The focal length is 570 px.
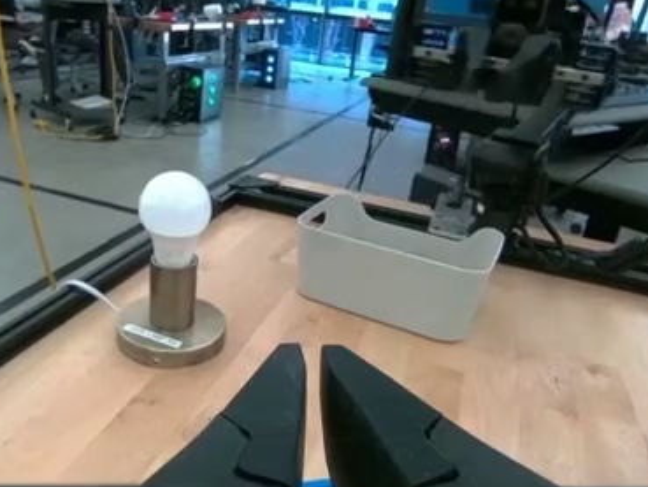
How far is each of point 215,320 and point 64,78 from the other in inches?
196.33

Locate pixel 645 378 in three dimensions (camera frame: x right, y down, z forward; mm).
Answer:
(298, 127, 564)

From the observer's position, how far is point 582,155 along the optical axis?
110.5 centimetres

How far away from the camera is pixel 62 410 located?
395 mm

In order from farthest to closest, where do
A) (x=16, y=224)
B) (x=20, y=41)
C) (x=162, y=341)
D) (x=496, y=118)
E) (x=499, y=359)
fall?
(x=20, y=41)
(x=16, y=224)
(x=496, y=118)
(x=499, y=359)
(x=162, y=341)

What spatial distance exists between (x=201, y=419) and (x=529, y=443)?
0.825 ft

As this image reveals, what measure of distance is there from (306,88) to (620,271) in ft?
16.902

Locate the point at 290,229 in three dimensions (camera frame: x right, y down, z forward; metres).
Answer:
(-0.049, -0.019, 0.783)

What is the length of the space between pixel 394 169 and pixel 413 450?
3760 mm

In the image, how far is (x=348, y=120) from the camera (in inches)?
205.83

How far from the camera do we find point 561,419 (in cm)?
48.4

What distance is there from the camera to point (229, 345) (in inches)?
19.99

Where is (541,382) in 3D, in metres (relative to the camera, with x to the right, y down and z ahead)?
(0.193, 0.125, 0.530)

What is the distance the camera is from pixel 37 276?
2142 millimetres

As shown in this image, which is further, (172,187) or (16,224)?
(16,224)

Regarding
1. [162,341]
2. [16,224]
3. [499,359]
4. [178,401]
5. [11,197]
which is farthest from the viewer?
[11,197]

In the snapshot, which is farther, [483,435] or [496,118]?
[496,118]

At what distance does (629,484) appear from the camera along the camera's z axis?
16.79 inches

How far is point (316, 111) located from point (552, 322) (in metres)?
4.820

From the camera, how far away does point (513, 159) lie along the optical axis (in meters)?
0.727

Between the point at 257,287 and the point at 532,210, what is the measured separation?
0.376 m

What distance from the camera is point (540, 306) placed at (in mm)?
677

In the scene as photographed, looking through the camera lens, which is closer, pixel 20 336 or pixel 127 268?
pixel 20 336
